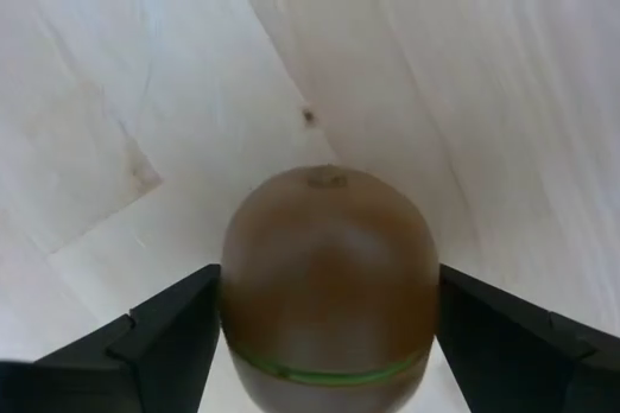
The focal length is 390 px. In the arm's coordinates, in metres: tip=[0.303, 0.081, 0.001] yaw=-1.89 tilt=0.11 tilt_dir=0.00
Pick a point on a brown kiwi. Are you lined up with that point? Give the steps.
Brown kiwi: pixel (327, 285)
Spot straight below the gripper: (328, 284)
Error right in the picture ≈ -0.001 m
Error up in the picture ≈ 0.010 m
Picture right, in the arm's axes = (cos(yaw), sin(yaw)) = (cos(-1.89), sin(-1.89)) = (-0.314, -0.949)
Picture up, in the arm's axes = (-sin(yaw), cos(yaw)) = (0.949, -0.314)
Move = error right × picture right + error up × picture up = -0.001 × (-0.314, -0.949) + 0.010 × (0.949, -0.314) = (0.010, -0.002) m
New position = tip + move = (0.303, 0.081) + (0.010, -0.002) = (0.313, 0.079) m
Length of the move = √(0.010² + (-0.002)²) = 0.010 m
Lined up (within 0.02 m)? 0.010 < 0.02, so yes
